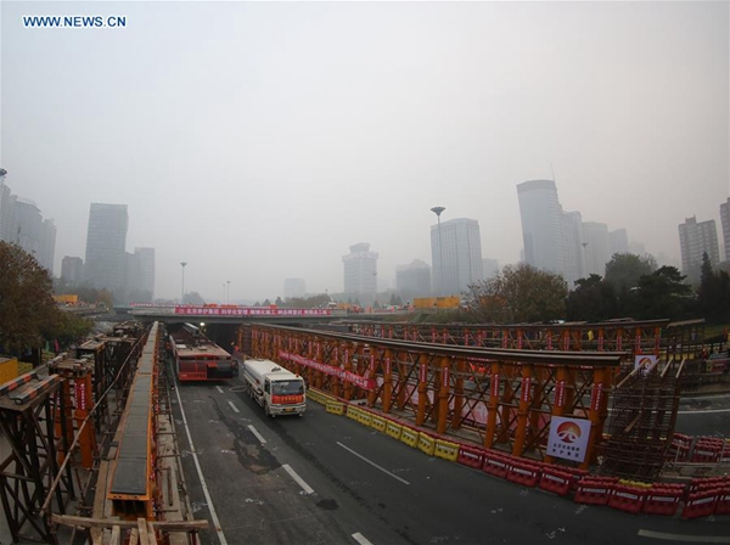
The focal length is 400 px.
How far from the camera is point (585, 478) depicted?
1308 centimetres

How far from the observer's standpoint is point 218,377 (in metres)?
35.5

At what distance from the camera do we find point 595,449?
14.7 m

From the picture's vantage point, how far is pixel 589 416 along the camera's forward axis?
47.5ft

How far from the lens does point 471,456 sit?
53.7 feet

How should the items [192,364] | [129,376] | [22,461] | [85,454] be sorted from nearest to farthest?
1. [22,461]
2. [85,454]
3. [129,376]
4. [192,364]

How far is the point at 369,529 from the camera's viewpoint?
11570 millimetres

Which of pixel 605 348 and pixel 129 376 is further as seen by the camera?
pixel 605 348

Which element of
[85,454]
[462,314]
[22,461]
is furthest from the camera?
[462,314]

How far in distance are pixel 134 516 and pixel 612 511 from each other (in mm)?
13226

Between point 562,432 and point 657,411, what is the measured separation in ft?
11.0

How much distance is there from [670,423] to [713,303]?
152 ft

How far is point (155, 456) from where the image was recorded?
10.6 m

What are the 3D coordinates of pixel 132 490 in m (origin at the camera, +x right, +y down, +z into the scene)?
(-4.22, 3.95, 7.17)

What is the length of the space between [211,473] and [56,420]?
5.76 metres

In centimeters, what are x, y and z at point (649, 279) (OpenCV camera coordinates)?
(3318, 78, 4625)

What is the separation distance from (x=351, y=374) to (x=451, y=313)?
4167 cm

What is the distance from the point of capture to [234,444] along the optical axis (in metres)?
19.4

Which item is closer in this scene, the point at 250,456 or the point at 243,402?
the point at 250,456

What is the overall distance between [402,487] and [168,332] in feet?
211

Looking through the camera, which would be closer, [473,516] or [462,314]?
[473,516]

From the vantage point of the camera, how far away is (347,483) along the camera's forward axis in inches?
583

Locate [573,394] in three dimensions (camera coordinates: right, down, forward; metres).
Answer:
(8.02, 4.70, 15.22)
